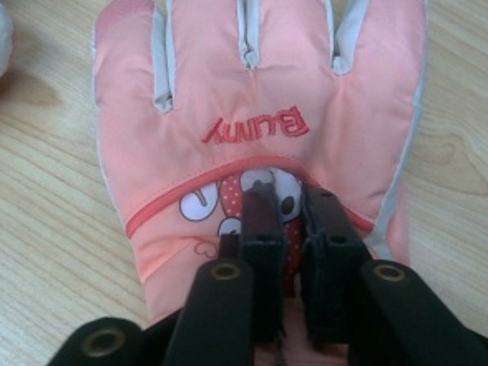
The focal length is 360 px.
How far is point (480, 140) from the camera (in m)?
0.153
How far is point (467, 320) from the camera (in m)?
0.128
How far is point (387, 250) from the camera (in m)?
0.109
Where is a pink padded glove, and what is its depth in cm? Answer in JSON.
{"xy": [249, 95], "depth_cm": 9.7}
